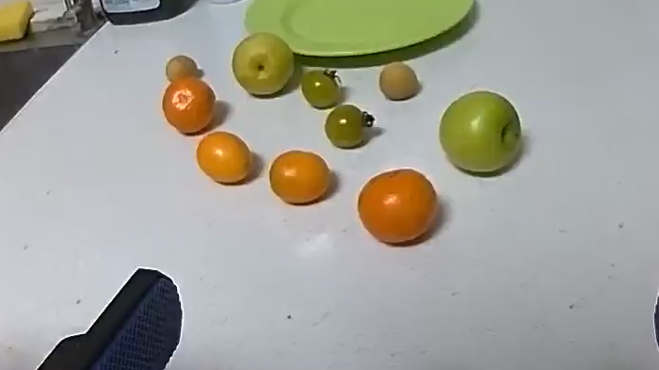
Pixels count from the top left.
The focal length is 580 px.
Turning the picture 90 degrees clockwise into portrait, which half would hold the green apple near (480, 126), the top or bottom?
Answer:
Bottom.
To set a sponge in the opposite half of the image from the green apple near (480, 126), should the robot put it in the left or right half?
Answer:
Left.
